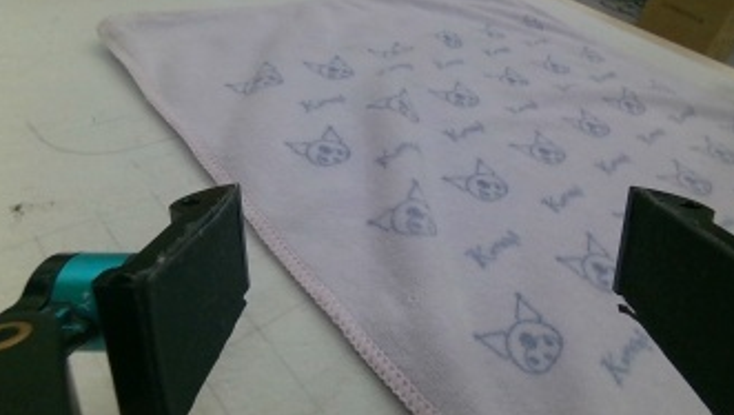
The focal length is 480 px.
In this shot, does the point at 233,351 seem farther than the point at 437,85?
No

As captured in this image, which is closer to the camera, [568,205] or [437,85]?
[568,205]

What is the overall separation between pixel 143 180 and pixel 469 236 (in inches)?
5.18

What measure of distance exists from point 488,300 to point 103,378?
0.400 ft

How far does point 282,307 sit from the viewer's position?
0.518 feet

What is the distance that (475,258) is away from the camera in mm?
188

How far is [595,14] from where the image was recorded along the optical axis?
0.470 m

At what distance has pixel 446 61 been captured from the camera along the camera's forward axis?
32.4 centimetres

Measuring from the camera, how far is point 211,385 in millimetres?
136

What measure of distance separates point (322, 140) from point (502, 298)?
0.111 metres

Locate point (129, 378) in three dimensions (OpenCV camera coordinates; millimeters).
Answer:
(-32, 23, 67)

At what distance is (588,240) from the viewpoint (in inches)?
8.10

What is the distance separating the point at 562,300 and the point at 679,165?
0.493 feet

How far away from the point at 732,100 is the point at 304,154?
0.343m

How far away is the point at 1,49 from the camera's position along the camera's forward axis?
0.245 m

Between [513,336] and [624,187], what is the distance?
125 millimetres

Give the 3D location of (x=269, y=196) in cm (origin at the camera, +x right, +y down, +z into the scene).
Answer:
(-3.9, -0.5, 19.6)

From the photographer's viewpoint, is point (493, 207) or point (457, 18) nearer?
point (493, 207)

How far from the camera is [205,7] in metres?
0.325

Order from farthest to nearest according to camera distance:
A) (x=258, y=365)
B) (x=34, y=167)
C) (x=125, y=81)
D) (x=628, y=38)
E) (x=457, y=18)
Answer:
(x=628, y=38) > (x=457, y=18) > (x=125, y=81) > (x=34, y=167) > (x=258, y=365)

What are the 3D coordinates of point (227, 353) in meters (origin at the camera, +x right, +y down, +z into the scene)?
(-0.040, 0.043, 0.143)

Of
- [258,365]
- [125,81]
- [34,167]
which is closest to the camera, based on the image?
[258,365]

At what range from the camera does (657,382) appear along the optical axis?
0.158 m
